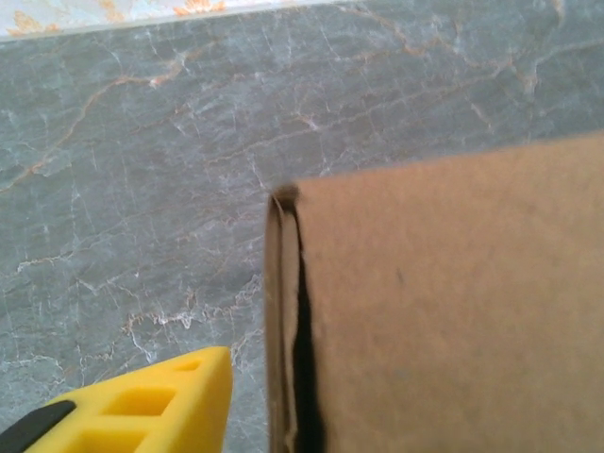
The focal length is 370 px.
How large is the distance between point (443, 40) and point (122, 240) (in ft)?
0.794

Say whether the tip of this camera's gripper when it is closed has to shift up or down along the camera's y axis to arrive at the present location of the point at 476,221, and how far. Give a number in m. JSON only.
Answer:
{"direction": "up", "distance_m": 0.038}

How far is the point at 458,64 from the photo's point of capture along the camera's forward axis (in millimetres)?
238

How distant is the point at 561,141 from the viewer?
212mm

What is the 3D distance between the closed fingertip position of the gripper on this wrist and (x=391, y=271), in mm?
106

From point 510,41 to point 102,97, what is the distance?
10.90 inches

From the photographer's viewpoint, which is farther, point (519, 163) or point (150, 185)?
point (150, 185)

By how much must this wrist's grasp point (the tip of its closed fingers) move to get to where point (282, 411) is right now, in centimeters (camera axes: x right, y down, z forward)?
(-0.8, 5.4, 8.4)

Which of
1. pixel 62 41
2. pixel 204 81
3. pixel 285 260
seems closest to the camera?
pixel 285 260

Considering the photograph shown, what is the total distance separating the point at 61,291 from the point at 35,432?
18.3cm

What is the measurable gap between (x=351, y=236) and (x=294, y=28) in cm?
16.0

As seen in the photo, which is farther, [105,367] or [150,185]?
[150,185]

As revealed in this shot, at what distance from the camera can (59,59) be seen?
0.893ft

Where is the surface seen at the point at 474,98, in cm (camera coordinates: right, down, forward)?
(10.9, -8.0, 22.8)

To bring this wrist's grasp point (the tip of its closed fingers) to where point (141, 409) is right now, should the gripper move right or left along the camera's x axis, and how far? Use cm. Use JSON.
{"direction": "left", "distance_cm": 3.2}

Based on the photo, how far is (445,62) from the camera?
0.239m

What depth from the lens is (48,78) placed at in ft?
0.875

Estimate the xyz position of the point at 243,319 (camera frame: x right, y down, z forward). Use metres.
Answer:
(-0.029, 0.049, 0.197)

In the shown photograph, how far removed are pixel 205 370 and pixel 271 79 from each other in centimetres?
21.4

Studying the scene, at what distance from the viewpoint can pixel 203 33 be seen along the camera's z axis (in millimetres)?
267

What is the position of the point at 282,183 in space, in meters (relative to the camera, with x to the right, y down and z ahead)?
(-0.009, -0.026, 0.221)

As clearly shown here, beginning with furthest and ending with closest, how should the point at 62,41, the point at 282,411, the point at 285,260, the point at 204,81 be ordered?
1. the point at 62,41
2. the point at 204,81
3. the point at 285,260
4. the point at 282,411

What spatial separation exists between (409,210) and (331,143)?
6.3 centimetres

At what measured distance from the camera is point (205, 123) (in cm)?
24.1

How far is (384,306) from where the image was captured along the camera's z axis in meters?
0.181

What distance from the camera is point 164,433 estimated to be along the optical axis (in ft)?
0.184

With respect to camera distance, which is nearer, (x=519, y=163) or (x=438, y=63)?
(x=519, y=163)
